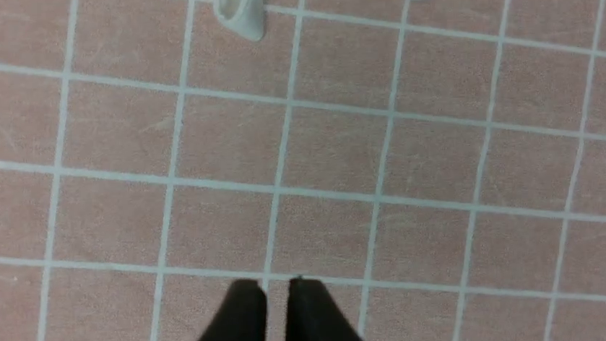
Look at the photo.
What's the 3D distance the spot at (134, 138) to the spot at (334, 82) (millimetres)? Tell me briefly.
That's roughly 91 mm.
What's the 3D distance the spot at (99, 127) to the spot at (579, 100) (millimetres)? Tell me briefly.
That's roughly 222 mm.
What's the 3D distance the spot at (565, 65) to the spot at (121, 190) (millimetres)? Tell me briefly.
That's roughly 213 mm.
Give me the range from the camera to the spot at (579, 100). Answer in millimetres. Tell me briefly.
About 319 mm.
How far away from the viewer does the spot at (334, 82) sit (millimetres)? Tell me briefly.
Depth: 291 mm.
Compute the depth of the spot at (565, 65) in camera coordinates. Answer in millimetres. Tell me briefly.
316 mm from the camera.
